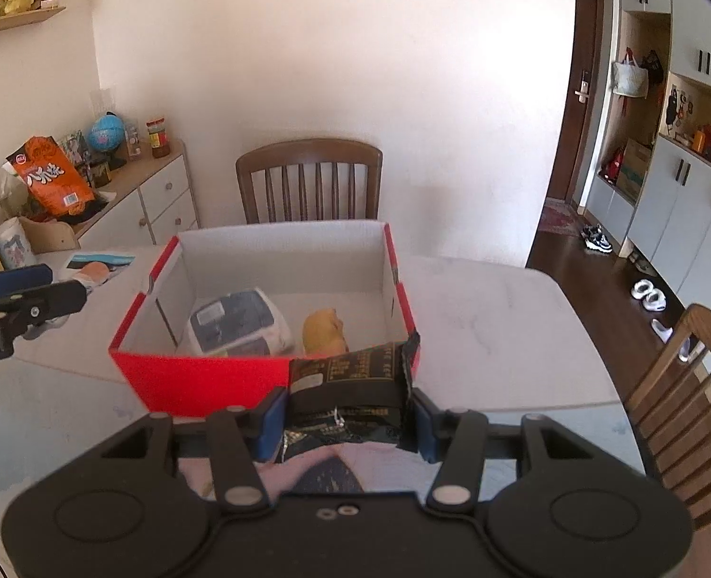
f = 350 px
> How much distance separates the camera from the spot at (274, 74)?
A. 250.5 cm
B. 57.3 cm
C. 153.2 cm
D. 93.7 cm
D
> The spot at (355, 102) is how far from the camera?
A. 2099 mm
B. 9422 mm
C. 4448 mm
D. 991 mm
D
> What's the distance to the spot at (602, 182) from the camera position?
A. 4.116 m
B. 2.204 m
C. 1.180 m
B
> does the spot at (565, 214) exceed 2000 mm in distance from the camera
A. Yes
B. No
A
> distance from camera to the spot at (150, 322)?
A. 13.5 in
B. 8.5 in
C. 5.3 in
A
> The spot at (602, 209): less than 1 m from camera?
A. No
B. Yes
A
